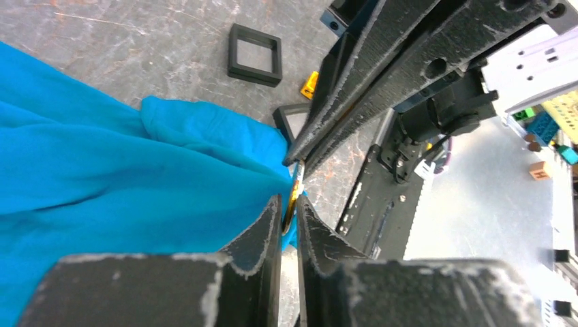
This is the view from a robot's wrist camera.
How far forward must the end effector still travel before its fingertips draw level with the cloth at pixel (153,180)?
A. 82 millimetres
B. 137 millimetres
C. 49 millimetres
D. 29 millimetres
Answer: A
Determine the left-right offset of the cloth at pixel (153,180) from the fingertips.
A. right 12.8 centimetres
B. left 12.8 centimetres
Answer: B
